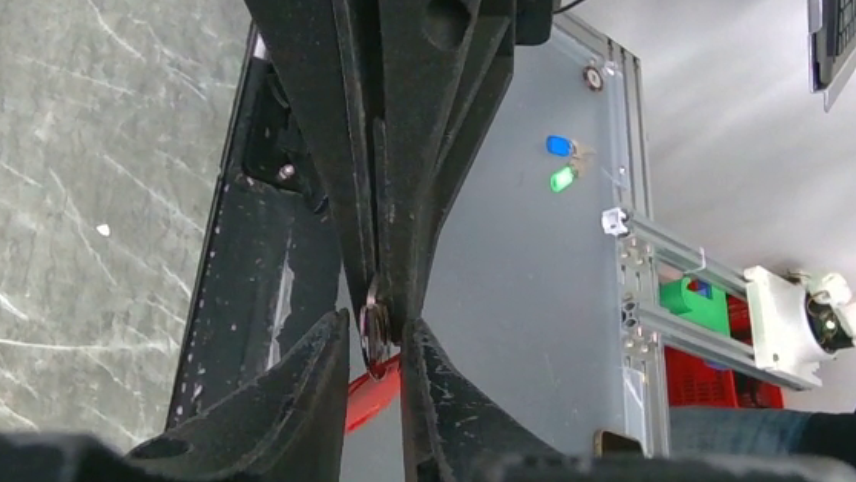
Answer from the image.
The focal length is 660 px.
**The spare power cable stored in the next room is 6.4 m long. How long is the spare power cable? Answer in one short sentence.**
The spare power cable is 6.4 m long.

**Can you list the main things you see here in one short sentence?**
I see black gripper fingers, a grey tabletop with a metal frame, blue, green and red tags, a white device, and red and green containers.

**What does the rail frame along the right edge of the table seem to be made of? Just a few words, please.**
Silvery metal, probably aluminium

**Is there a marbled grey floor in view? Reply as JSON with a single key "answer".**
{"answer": "yes"}

